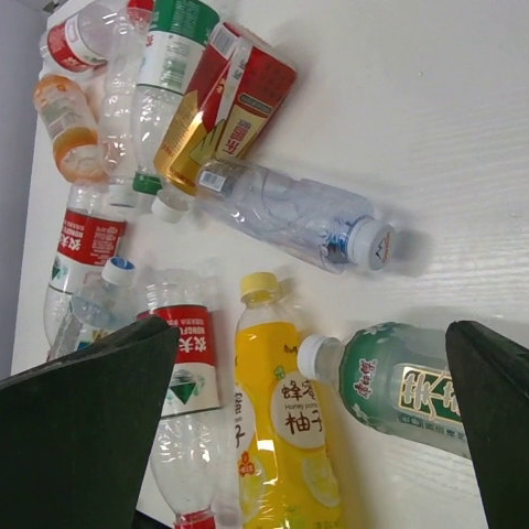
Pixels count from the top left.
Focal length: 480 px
In the left-right direction, the white cap at 371,231 is displaced from the claw by 3.6 cm right.
For the fingers to line up with the yellow cap at 258,281, the hand should shift 4.4 cm left.
Along the gripper's pointing direction, the white cap at 371,231 lies ahead of the fingertips by 12.4 cm.
